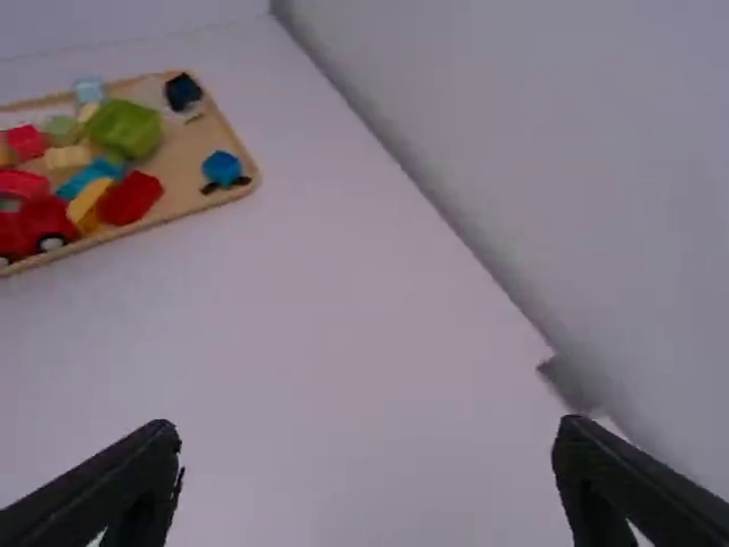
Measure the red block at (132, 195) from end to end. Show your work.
Real span: about 6.8 cm
Edge pixels: (106, 222), (152, 176)
Span in the image = sqrt((152 - 106)^2 + (222 - 176)^2) = 65 px
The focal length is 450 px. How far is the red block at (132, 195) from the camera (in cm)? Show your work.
Distance = focal length * real span / span in the image = 450 * 6.8 / 65 = 47.1 cm
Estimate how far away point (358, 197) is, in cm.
53.0
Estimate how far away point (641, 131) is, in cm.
31.1
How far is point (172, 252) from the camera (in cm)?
46.0
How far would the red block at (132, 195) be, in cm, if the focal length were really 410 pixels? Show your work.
Distance = focal length * real span / span in the image = 410 * 6.8 / 65 = 42.9 cm
